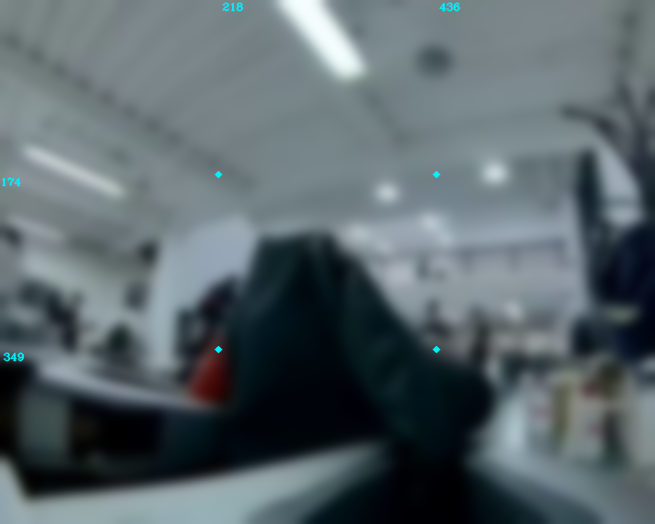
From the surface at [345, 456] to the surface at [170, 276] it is 474 centimeters.
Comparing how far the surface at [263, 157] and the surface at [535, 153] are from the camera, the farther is the surface at [263, 157].
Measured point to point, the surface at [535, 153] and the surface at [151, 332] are 486 centimeters apart.
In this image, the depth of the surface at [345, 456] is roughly 8 centimeters.
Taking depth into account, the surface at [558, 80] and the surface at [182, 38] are 250 centimeters apart.
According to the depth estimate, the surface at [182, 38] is 185 centimeters from the camera.
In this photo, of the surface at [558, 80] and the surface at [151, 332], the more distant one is the surface at [151, 332].
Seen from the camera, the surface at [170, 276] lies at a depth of 432 centimeters.
